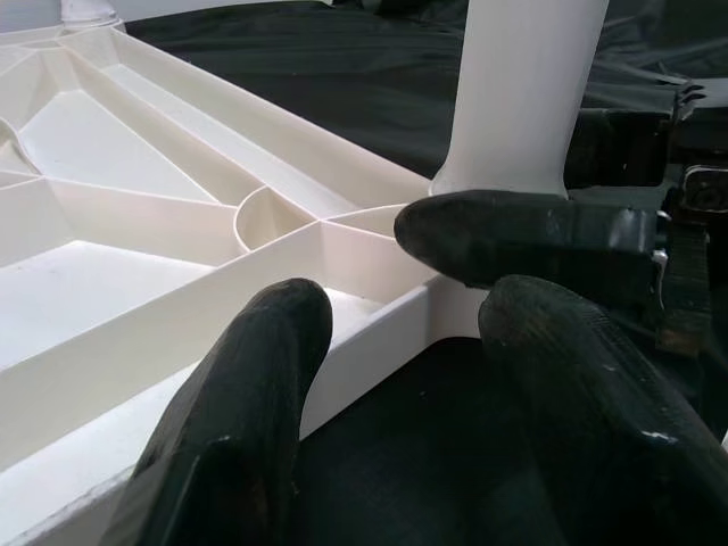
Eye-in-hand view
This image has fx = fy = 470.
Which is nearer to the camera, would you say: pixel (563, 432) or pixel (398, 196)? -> Pixel (563, 432).
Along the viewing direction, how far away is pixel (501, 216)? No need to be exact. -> 0.09 m.
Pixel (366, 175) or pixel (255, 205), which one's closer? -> Pixel (255, 205).
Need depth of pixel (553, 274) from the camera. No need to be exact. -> 0.09 m.
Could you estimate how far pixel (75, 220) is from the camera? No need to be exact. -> 0.17 m.
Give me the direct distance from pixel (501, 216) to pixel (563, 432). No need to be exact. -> 0.04 m.
